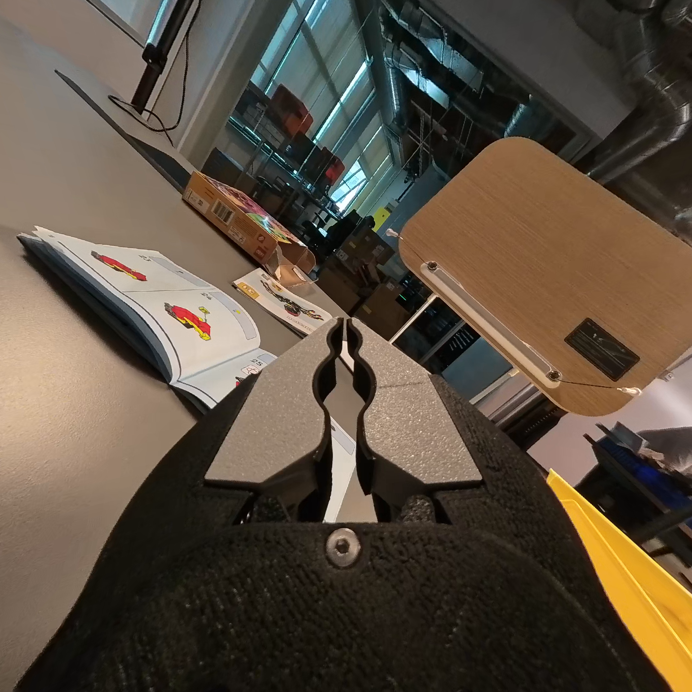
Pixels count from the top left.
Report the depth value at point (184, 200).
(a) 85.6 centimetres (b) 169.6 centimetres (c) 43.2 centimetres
(c) 43.2 centimetres
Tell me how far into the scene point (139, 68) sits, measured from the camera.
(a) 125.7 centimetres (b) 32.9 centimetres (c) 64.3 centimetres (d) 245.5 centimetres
(d) 245.5 centimetres
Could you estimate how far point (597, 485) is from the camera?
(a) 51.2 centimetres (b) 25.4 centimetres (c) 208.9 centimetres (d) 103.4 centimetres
(c) 208.9 centimetres
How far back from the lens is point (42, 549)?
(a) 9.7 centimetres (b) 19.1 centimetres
(a) 9.7 centimetres
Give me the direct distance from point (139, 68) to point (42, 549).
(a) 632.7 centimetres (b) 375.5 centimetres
(b) 375.5 centimetres
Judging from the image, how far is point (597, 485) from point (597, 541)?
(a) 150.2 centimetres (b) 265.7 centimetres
(b) 265.7 centimetres
